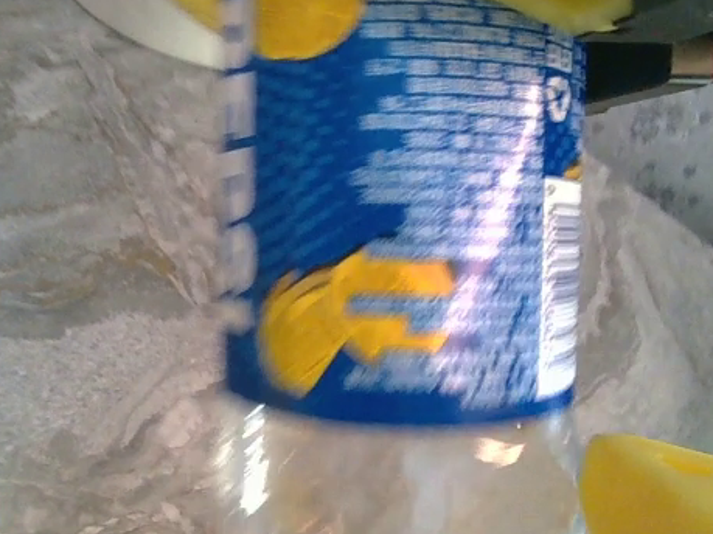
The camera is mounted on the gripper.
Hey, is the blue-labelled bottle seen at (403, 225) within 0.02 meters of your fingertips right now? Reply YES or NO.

NO.

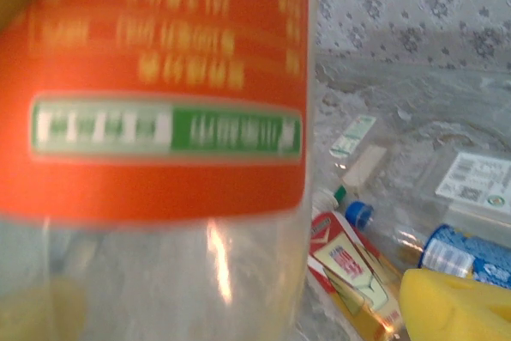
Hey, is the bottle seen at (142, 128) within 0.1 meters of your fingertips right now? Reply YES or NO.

YES.

